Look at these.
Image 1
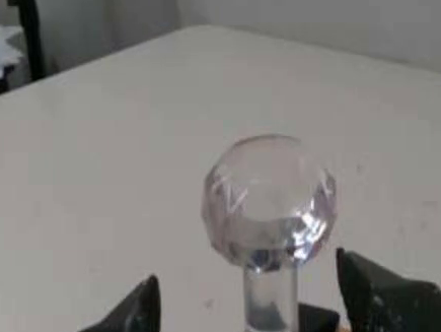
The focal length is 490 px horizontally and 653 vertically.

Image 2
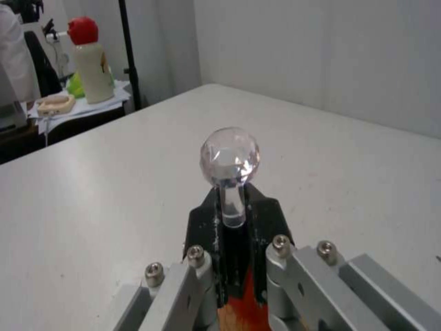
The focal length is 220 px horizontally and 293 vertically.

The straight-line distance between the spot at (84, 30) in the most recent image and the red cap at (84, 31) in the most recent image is 0.3 cm.
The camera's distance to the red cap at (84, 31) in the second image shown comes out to 67.3 cm.
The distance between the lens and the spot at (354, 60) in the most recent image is 32.9 cm.
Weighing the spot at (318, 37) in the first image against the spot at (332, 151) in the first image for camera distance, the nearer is the spot at (332, 151) in the first image.
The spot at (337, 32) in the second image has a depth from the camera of 33.6 cm.
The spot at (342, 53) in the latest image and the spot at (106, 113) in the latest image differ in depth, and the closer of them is the spot at (342, 53) in the latest image.
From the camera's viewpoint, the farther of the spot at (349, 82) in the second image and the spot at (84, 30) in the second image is the spot at (84, 30) in the second image.
